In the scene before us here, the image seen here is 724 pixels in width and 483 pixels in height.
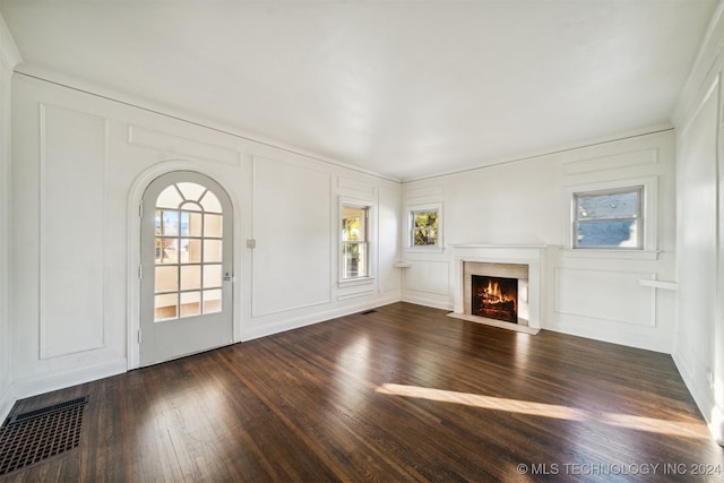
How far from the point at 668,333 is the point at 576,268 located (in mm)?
1160

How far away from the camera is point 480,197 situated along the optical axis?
5.11 m

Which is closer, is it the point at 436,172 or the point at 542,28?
the point at 542,28

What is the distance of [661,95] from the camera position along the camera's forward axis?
2.77 m

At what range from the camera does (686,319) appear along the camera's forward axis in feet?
9.31

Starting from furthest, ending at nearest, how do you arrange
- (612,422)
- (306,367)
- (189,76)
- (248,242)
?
(248,242), (306,367), (189,76), (612,422)

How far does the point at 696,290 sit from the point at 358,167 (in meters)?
4.57

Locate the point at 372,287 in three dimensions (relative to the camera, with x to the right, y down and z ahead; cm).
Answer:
(22, 96, 566)

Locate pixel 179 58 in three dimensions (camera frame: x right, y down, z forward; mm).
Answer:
(-1500, -1505, 2244)

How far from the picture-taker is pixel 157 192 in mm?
3045

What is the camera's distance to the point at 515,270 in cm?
458

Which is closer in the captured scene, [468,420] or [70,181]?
[468,420]

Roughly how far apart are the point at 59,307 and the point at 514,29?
14.5 feet

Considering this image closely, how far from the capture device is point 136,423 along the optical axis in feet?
6.70

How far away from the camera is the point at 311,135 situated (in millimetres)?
3766

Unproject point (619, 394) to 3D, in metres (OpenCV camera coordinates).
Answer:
(2.32, 1.38, 2.47)

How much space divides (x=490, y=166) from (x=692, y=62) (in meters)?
2.73

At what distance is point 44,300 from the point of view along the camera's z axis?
2439mm

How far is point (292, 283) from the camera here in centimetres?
431

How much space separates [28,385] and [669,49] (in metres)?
5.93

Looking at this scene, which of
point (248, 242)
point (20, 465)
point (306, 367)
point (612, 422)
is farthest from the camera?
point (248, 242)

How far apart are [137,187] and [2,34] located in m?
1.32

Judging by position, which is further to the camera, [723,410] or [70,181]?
[70,181]
